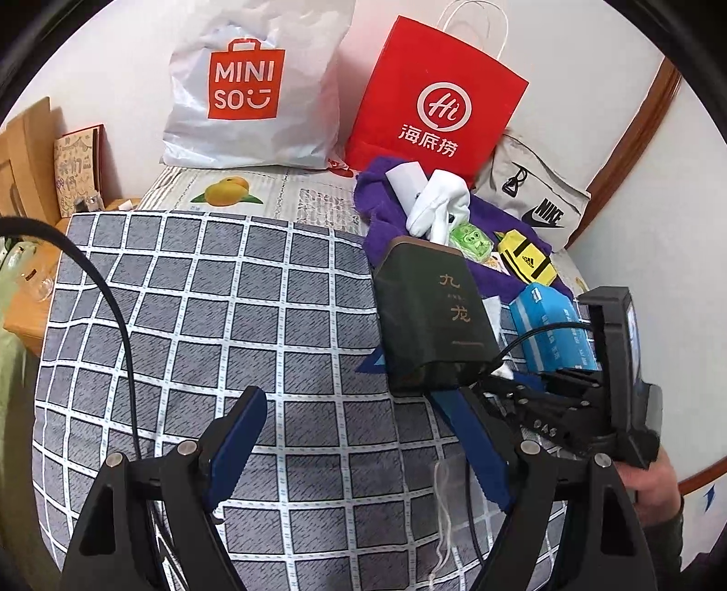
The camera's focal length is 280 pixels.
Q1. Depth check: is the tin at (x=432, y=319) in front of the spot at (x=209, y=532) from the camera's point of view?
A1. Nope

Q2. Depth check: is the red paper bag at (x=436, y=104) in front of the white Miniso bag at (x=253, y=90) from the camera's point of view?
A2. Nope

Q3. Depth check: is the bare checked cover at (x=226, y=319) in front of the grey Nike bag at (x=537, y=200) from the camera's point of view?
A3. Yep

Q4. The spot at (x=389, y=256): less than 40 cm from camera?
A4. Yep

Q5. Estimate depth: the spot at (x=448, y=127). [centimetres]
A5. 36.9

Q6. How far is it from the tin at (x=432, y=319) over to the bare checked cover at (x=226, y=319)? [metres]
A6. 0.158

